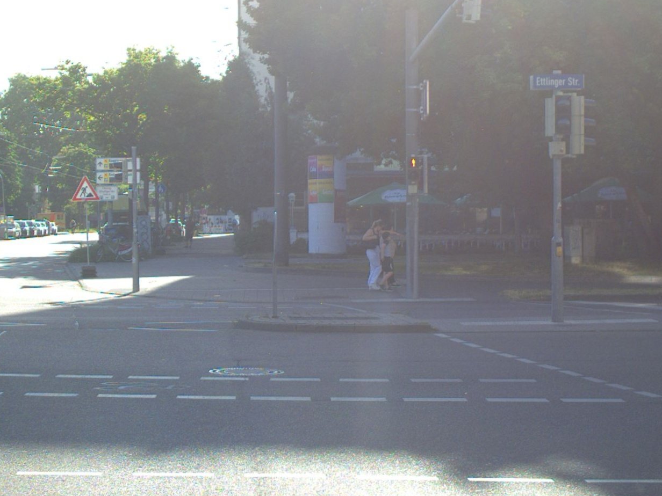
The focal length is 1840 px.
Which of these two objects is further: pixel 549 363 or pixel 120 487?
pixel 549 363

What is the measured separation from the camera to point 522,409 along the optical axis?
15.9 metres

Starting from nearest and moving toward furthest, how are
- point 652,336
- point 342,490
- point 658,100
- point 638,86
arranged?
point 342,490, point 652,336, point 638,86, point 658,100

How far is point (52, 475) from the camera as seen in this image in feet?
37.6

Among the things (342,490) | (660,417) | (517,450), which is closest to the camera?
(342,490)

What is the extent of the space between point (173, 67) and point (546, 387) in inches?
2346

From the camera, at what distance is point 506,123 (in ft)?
155

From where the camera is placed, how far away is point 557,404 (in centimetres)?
1634

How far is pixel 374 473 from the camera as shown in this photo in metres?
11.8

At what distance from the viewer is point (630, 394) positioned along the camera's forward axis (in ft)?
56.7

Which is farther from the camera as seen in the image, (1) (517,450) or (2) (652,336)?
(2) (652,336)

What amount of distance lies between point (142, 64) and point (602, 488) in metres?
69.0

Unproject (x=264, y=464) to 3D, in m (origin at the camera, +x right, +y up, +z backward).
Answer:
(-0.43, -1.41, -12.05)

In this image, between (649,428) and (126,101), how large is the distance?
6307 cm

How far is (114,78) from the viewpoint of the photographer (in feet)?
253

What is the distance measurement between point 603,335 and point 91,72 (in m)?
57.2

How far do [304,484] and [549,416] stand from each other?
4.76 meters

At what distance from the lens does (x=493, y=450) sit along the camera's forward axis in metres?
13.2

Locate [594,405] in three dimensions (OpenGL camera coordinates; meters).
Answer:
(2.32, -1.38, -16.38)

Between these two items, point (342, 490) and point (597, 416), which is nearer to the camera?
point (342, 490)

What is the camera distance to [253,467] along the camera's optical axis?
1185 cm

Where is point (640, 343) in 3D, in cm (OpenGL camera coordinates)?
(380, -116, -2280)

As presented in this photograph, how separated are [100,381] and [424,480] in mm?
6890
